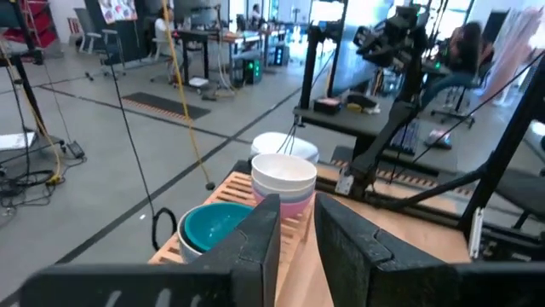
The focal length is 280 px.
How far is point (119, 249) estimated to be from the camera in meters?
1.747

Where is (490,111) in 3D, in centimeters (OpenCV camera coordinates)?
(352.7, -73.5, 446.4)

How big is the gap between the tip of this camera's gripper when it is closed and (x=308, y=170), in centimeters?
53.3

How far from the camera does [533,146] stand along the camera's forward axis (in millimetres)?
3445

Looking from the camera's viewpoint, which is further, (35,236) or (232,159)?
(232,159)

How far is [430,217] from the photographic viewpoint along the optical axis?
945mm

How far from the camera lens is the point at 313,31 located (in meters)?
1.278

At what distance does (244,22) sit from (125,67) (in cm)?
240.3

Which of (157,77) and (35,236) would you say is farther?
(157,77)

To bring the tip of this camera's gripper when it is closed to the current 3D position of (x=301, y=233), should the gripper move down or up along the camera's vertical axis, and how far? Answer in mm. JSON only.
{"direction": "down", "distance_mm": 155}

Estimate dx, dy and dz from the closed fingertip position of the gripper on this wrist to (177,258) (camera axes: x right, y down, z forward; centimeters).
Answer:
(-19.9, 18.0, 42.3)

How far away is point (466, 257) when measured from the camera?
813 millimetres

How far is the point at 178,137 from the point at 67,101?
203.1 cm

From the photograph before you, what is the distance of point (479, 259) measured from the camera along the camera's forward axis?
0.820m

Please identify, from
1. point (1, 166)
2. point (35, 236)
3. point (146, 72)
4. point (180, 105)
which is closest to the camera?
point (35, 236)

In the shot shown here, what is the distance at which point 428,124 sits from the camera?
156.3cm

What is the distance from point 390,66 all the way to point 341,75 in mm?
575

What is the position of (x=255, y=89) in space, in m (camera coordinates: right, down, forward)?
(-0.353, -1.185, 4.942)

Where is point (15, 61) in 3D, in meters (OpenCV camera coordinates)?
(-2.085, -0.759, 2.198)

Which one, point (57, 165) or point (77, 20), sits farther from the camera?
point (77, 20)

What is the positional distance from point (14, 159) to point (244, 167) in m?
2.381

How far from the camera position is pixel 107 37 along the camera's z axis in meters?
4.739

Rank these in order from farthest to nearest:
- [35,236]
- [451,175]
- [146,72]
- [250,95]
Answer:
[146,72] > [250,95] > [35,236] > [451,175]

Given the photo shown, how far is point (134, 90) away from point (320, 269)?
4.459m

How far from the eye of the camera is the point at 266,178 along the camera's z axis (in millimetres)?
583

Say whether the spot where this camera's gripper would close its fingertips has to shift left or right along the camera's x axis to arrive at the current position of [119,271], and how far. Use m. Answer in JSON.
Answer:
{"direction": "left", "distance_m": 0.030}

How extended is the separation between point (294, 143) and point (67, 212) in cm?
172.2
